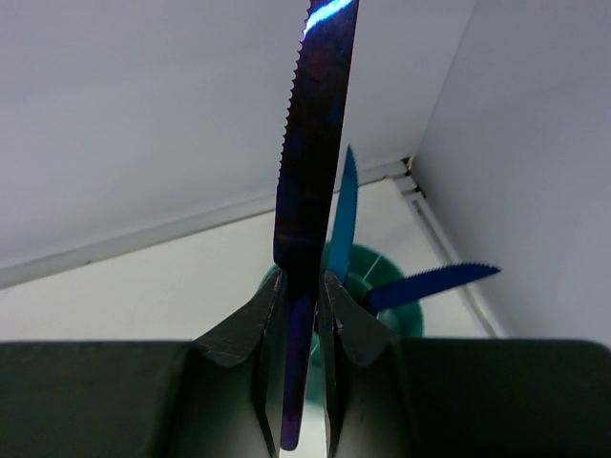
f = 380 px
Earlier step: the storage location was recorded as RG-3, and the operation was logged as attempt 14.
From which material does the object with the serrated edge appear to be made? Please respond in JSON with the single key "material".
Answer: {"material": "metal"}
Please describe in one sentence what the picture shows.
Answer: A black gripper holds a dark blue serrated knife in front of a teal container with two other blue utensils, near the corner of pale walls.
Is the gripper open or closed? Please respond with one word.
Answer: Closed
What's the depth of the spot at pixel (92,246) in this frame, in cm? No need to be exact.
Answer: About 46 cm.
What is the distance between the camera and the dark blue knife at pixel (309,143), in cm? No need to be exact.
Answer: About 12 cm.
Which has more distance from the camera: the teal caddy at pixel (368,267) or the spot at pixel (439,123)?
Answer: The spot at pixel (439,123).
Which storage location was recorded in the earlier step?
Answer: The recorded storage location was RG-3.
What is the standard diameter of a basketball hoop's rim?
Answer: 18 inches (about 46 cm)
